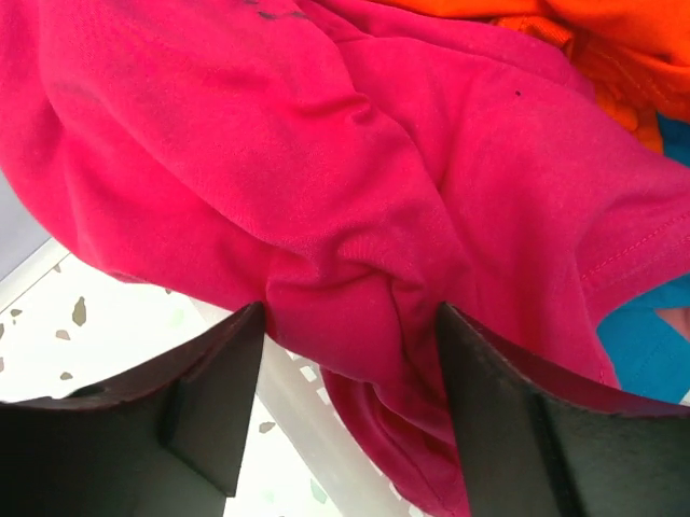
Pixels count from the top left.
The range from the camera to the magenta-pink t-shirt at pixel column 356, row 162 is 14.3 centimetres.
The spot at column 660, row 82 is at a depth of 16.8 centimetres.
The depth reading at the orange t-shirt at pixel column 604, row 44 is 17.4 centimetres.
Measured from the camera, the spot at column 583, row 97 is 17.5 centimetres away.
